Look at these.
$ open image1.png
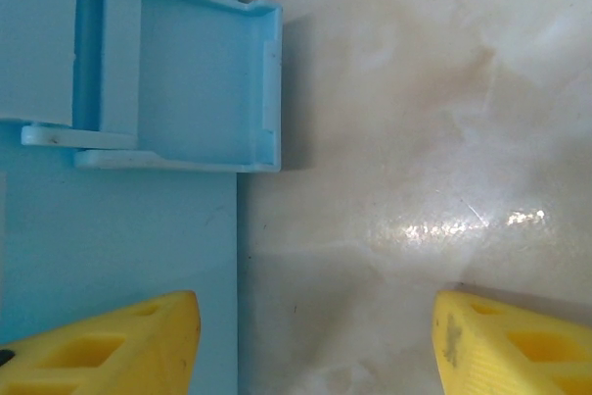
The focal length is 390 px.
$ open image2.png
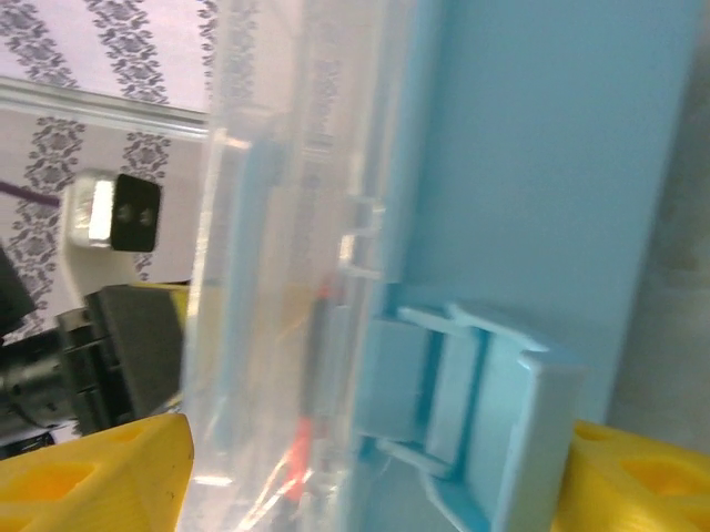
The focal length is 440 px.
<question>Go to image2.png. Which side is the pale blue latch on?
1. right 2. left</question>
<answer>1.</answer>
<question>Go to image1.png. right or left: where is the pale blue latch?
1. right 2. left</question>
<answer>2.</answer>
